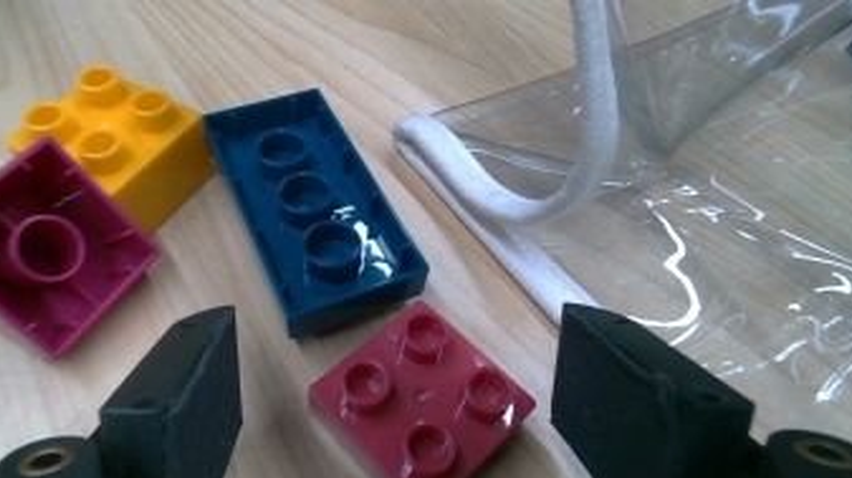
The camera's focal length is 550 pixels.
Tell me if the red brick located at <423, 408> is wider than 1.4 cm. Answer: yes
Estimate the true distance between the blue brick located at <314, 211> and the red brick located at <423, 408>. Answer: It comes to 5.0 cm.
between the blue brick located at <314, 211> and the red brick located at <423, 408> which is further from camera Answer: My answer is the blue brick.
